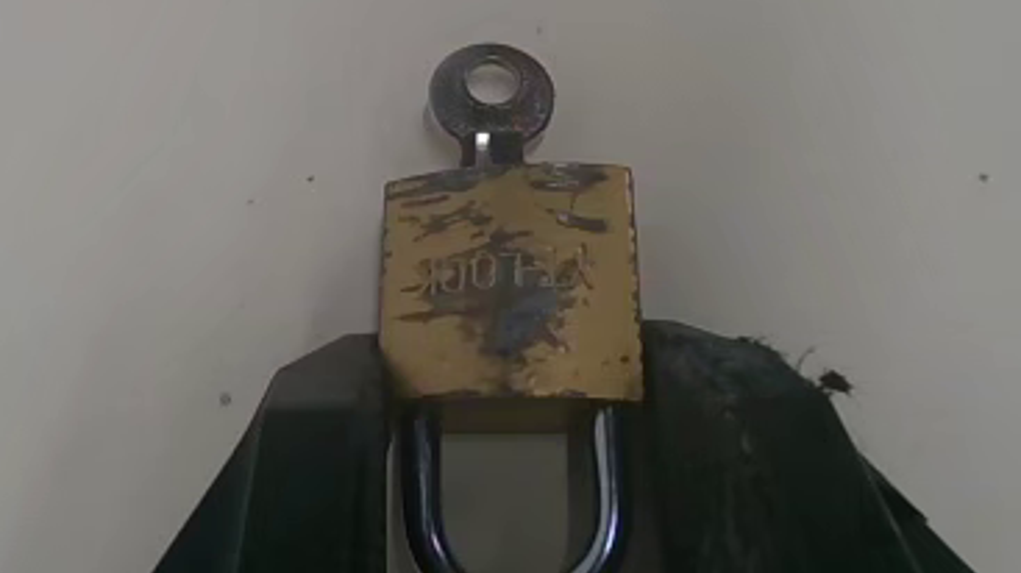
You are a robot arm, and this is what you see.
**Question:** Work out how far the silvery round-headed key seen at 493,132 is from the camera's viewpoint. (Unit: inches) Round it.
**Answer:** The camera is 4 in from the silvery round-headed key seen at 493,132.

